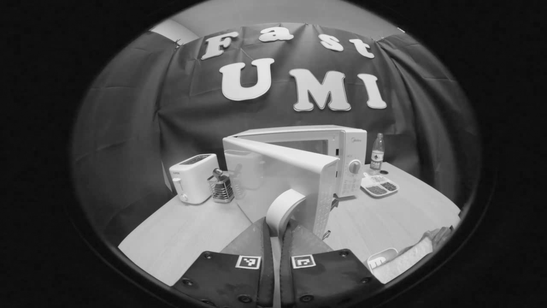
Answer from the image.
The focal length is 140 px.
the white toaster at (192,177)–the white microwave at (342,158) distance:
52cm
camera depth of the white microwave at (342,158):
38cm
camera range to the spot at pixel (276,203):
12cm
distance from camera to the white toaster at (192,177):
44cm
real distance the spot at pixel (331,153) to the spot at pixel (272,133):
19cm
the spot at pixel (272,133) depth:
39cm
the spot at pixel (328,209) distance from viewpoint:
13cm
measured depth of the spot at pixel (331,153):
40cm
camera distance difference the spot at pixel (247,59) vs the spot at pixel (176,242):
40cm
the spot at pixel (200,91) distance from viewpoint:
67cm
